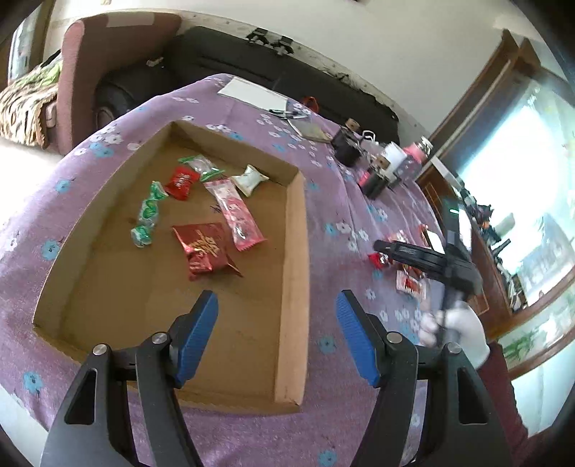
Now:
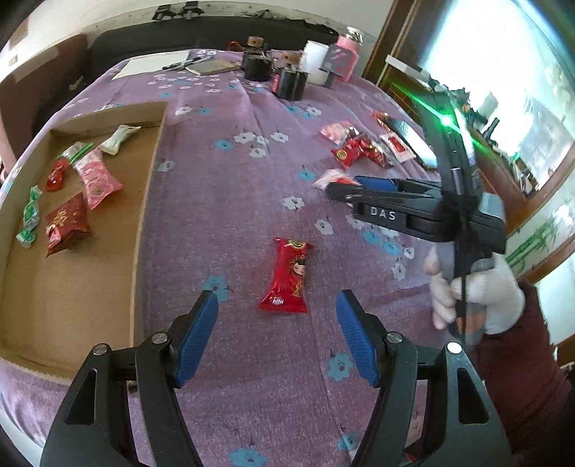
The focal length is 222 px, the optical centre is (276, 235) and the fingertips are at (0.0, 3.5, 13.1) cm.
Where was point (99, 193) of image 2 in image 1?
[245, 236]
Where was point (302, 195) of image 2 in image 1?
[375, 290]
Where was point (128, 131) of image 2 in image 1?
[261, 178]
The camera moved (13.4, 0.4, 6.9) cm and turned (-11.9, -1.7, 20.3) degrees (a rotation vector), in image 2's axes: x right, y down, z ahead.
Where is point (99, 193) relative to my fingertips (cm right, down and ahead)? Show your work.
Match in image 1: (245, 236)
Lens distortion: too large to triangulate
Estimated depth ≈ 15.4 cm
Right of the camera ≈ -16.4 cm
Down from the camera ≈ -3.9 cm
Offset = (right, down, depth) - fingertips = (-16.4, -3.9, 15.4) - (0.0, 3.5, 13.1) = (-16.4, -7.4, 2.3) cm
Between the fingers? no
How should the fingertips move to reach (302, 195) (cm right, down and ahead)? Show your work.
Match in image 1: (375, 290)
Lens distortion: too large to triangulate
Estimated depth ≈ 22.7 cm
Right of the camera = (x - centre x) * depth / focal length = (302 - 276) * 22.7 / 222 = 2.7 cm
Down from the camera = (y - centre y) * depth / focal length = (195 - 235) * 22.7 / 222 = -4.1 cm
Offset = (right, down, depth) - fingertips = (2.7, -4.1, 22.7) - (0.0, 3.5, 13.1) = (2.7, -7.6, 9.6) cm
Between the fingers? no
